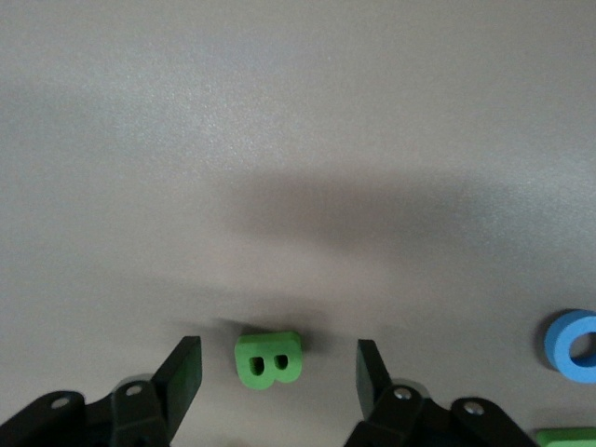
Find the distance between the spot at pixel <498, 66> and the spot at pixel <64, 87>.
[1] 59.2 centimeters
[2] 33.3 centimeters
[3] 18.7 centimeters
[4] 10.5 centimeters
[3]
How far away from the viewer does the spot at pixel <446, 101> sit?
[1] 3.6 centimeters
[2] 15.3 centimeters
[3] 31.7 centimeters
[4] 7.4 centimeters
[2]
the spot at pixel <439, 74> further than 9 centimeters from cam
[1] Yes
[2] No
[1]
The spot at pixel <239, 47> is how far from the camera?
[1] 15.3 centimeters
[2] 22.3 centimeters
[1]
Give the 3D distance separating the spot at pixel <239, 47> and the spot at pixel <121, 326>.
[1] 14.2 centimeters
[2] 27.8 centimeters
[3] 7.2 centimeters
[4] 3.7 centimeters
[1]
